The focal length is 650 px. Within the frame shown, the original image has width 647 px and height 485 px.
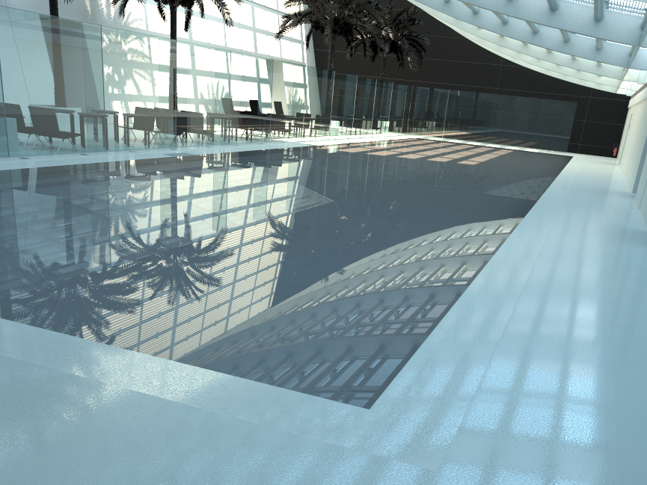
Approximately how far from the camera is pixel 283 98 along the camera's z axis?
79.9 feet

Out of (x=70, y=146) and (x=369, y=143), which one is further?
(x=369, y=143)

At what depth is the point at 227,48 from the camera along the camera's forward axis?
3341cm

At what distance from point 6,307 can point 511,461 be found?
3977 millimetres

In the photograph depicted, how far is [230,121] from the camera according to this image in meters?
21.2

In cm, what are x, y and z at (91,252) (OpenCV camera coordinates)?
(-242, 12, 701)

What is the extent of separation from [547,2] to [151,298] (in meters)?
12.5

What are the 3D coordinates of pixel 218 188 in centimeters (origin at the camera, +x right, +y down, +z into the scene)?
(-190, -95, 1231)

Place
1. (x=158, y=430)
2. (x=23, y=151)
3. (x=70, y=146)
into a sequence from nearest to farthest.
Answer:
(x=158, y=430)
(x=23, y=151)
(x=70, y=146)

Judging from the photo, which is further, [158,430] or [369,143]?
[369,143]

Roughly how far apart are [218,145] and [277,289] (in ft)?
49.2

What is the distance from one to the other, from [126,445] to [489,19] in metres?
20.6

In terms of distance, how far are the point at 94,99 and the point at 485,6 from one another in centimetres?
890

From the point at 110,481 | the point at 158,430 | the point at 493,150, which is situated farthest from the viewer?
the point at 493,150

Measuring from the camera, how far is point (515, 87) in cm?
3904

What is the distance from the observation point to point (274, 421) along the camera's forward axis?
11.7 feet

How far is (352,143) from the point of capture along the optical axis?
92.2ft

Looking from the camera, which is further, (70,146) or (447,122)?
(447,122)

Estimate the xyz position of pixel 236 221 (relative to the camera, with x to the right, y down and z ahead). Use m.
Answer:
(-1.21, -0.28, 9.41)

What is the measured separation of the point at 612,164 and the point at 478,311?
2790 cm

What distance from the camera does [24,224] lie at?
802cm

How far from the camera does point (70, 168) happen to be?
42.9 ft

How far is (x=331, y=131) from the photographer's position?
95.6ft
